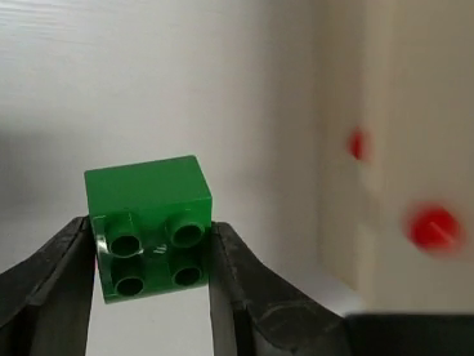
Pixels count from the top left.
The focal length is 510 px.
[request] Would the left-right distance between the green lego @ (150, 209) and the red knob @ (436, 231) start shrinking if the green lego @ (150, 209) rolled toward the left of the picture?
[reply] No
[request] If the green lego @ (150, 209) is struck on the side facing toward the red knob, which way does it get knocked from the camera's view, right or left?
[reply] Left
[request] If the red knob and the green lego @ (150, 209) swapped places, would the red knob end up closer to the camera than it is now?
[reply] Yes
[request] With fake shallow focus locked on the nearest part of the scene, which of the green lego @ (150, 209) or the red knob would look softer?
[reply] The red knob
